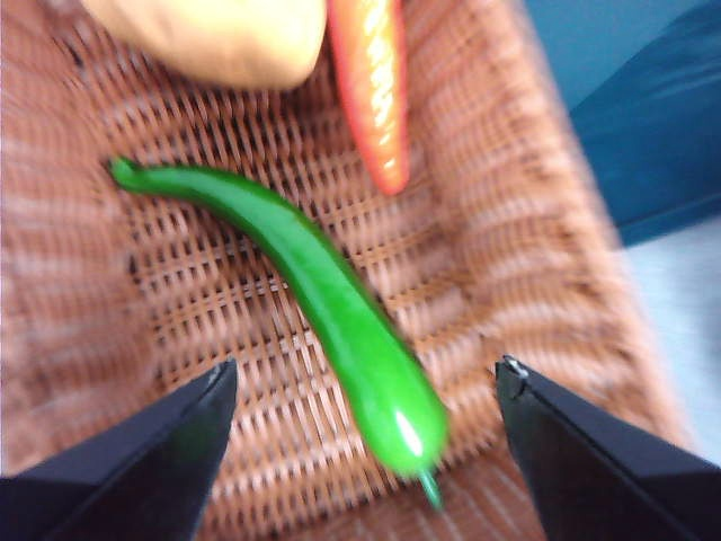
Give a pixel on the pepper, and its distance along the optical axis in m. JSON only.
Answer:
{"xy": [327, 300], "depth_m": 0.193}

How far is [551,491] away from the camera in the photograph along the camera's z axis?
0.101 metres

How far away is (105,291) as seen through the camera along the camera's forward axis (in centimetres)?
19.9

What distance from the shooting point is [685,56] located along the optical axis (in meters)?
0.277

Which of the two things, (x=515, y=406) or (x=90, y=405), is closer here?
(x=515, y=406)

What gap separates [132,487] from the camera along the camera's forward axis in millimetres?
82

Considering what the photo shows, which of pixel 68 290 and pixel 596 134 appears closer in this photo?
pixel 68 290

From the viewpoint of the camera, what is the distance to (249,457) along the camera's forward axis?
21.1 cm

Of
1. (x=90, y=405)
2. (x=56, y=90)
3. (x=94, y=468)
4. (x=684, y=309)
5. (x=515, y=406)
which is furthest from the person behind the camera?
(x=684, y=309)

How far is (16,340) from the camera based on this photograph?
155mm

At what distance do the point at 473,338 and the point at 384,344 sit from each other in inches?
2.41

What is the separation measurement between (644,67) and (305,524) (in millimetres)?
282

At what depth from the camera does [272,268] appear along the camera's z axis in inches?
8.78

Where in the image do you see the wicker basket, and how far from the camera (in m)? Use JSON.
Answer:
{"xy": [496, 248], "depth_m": 0.225}

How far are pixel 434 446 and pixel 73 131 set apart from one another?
0.190 meters

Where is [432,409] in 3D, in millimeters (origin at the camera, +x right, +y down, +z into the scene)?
(23, 51, 189)

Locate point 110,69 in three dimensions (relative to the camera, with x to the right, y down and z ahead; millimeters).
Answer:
(-114, -89, 227)

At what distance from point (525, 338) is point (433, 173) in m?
0.087

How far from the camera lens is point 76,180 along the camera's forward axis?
0.202 m
